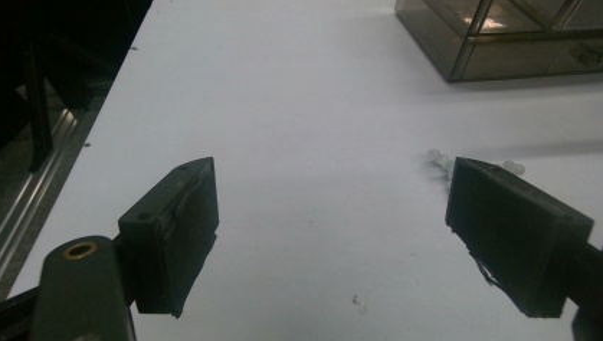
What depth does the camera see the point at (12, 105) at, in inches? roughly 42 in
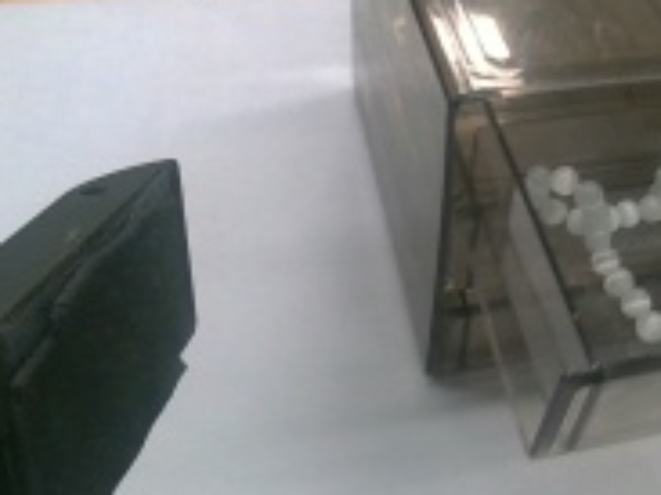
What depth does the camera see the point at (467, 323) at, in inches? roughly 8 in
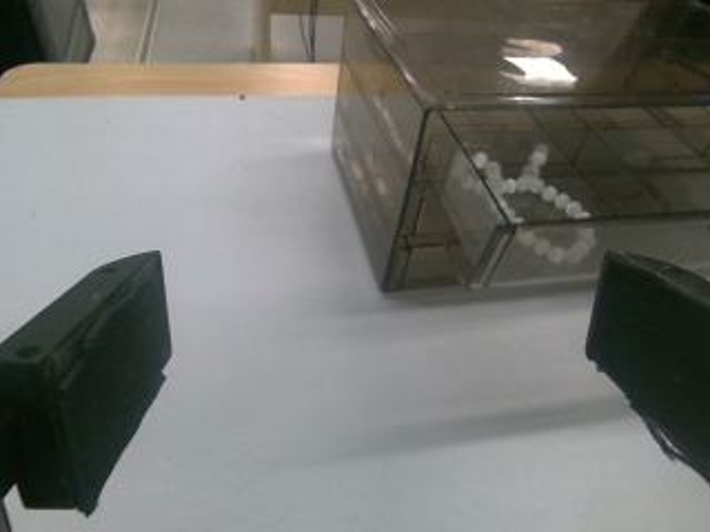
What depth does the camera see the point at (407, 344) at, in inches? roughly 9 in
